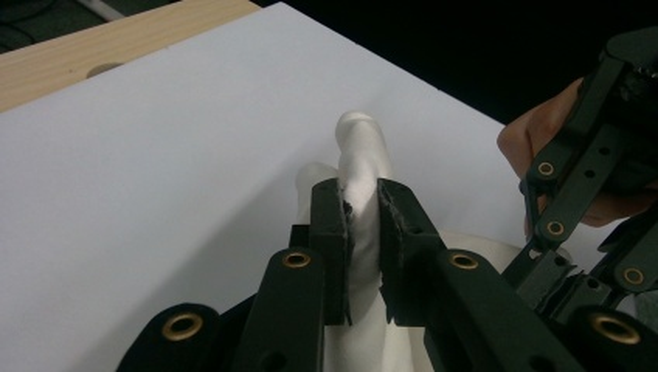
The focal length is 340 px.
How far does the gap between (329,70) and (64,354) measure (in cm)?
34.3

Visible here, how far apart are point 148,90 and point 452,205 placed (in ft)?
0.97

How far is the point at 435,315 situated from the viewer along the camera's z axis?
0.221ft

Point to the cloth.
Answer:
[362, 166]

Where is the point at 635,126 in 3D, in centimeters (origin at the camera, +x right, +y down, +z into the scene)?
(11.3, -2.2, 12.3)

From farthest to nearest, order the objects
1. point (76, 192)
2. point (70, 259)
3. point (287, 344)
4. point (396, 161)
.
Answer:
point (396, 161) > point (76, 192) > point (70, 259) > point (287, 344)

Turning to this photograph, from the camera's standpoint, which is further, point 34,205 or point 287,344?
point 34,205

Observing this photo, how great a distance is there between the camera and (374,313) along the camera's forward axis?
8.7 centimetres

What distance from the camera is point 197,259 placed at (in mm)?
220

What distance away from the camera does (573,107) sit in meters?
0.13

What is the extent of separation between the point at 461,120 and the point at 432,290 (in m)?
0.37

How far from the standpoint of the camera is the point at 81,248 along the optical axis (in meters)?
0.21

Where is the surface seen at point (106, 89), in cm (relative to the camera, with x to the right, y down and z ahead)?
(-19.4, -8.5, 29.1)

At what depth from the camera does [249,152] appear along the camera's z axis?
11.31 inches

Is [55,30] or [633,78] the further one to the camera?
[55,30]

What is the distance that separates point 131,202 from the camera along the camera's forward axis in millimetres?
233

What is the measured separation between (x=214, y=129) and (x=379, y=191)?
23.9cm

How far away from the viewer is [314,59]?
40.1cm
